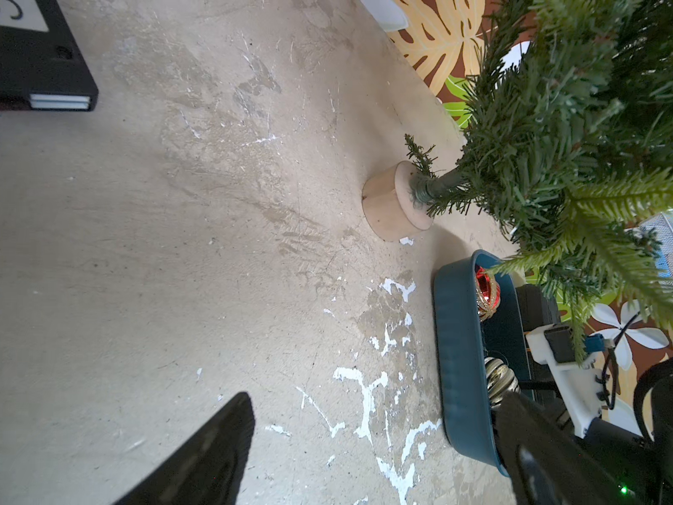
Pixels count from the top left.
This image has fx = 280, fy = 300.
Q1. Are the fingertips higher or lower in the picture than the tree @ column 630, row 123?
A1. In the picture, the fingertips appear lower than the tree @ column 630, row 123.

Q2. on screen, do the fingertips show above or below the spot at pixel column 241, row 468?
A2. The fingertips appear above the spot at pixel column 241, row 468 in the picture.

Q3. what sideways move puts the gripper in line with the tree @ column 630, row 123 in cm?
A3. Lining my fingers up with the tree @ column 630, row 123 takes a sideways move of 13.2cm right.

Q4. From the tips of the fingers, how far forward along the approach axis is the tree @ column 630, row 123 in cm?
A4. The approach depth from the fingertips to the tree @ column 630, row 123 is about 9.7cm.

